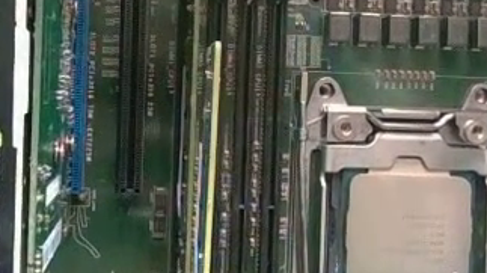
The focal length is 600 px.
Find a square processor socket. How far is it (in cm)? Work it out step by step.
Location: (409, 213)
Endpoints: (347, 225), (472, 225)
Apparent span = 472 − 347 = 125 px
Physical span ≈ 4.4 cm
Depth = focal length × physical span ÷ apparent span = 600 × 4.4 ÷ 125 = 21.1 cm
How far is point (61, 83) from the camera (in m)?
0.163
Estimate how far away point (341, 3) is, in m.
0.209
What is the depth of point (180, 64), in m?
0.201
